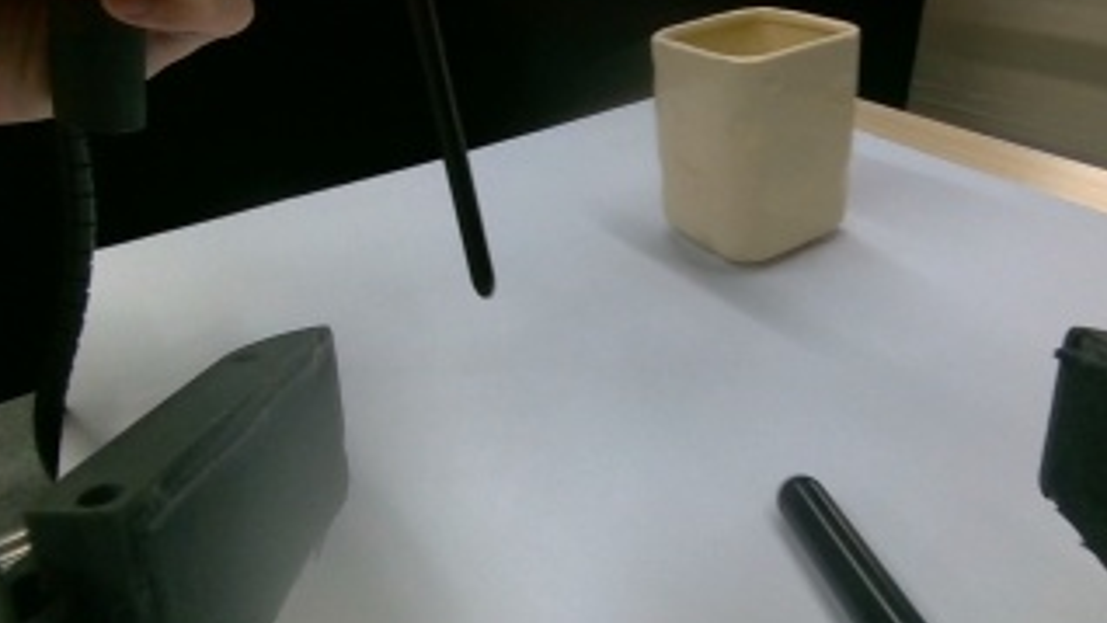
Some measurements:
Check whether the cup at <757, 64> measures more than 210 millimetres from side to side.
No
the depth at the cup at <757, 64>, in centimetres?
32.9 centimetres
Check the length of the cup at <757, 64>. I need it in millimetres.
139 millimetres
